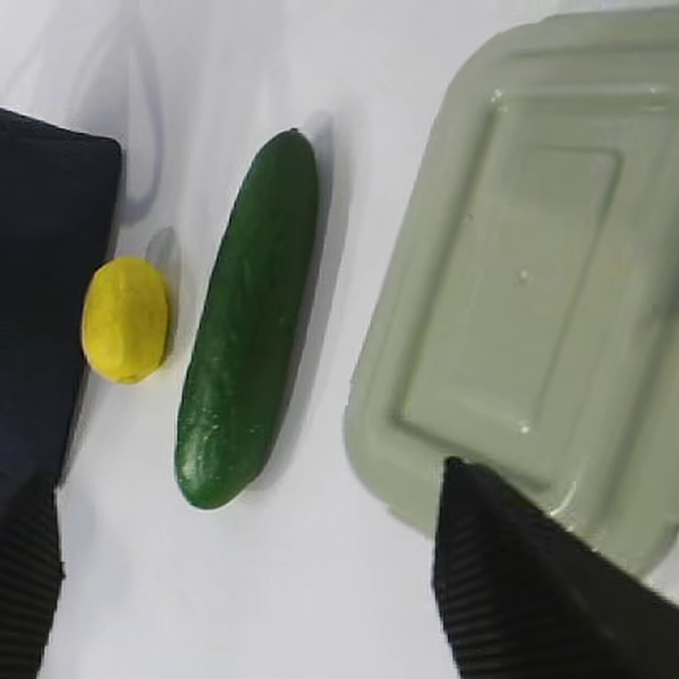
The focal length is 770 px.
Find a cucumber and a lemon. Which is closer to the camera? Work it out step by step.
Cucumber: at (238, 372), depth ~ 33.3 cm
Lemon: at (125, 320), depth ~ 40.9 cm
Compare the depths: 33.3 < 40.9
Closer: cucumber
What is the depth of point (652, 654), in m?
0.07
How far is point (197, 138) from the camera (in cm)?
45.0
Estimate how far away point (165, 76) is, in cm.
49.2
